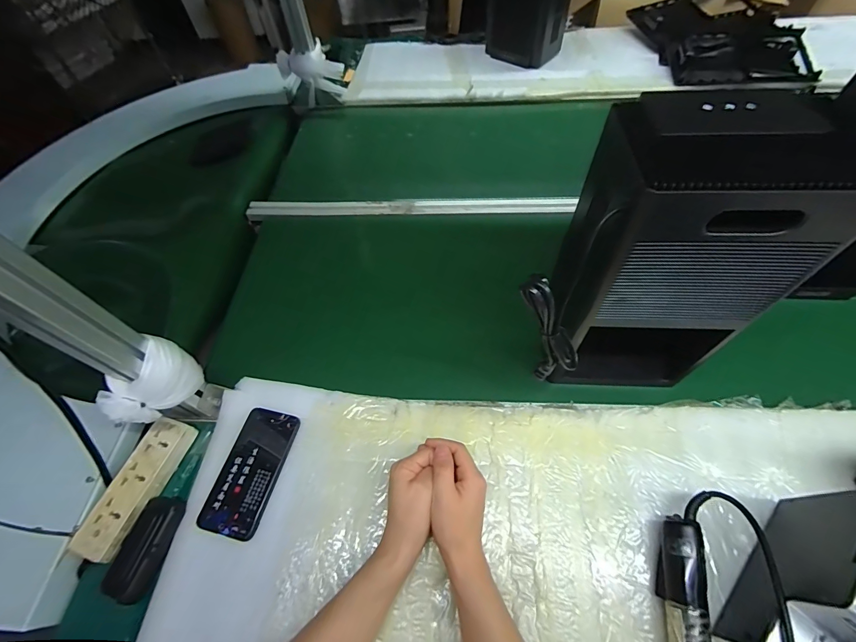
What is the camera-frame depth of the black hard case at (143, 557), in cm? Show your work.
Edge pixels: (174, 497), (117, 603)
Physical span parallel to the image plane ≈ 14.7 cm
Span in pixels = √((174 - 117)² + (603 - 497)²) = 120 px
Focal length ≈ 370 px
Depth = focal length × physical span / span in pixels = 370 × 14.7 / 120 = 45.3 cm
